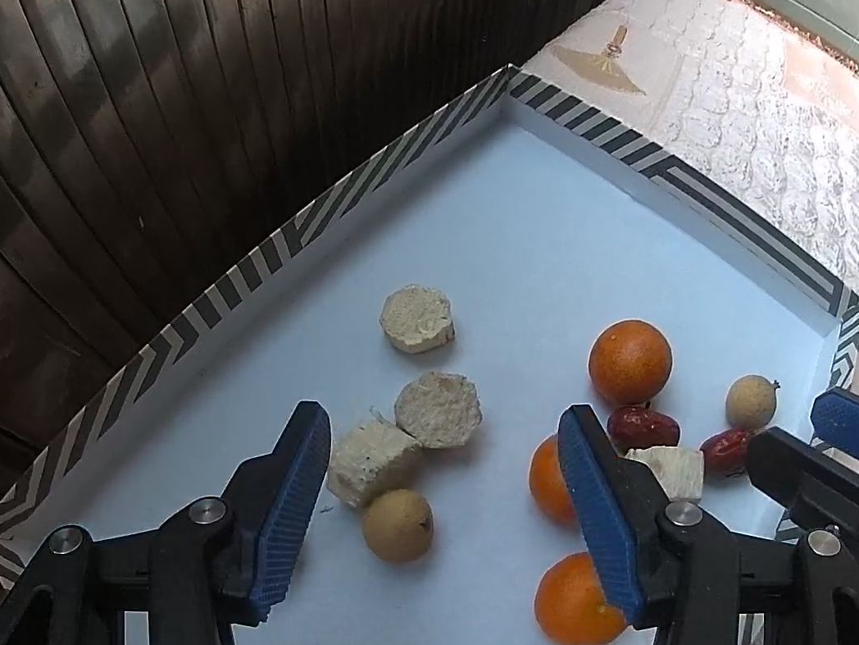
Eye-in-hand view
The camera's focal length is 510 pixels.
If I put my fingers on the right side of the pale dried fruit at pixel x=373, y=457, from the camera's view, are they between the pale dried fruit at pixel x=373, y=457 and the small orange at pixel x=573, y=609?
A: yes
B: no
A: yes
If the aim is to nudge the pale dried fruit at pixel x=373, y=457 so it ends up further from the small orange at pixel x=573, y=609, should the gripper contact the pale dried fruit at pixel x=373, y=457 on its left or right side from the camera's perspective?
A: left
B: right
B: right
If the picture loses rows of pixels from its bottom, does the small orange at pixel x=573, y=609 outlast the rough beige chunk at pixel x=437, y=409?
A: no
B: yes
A: no
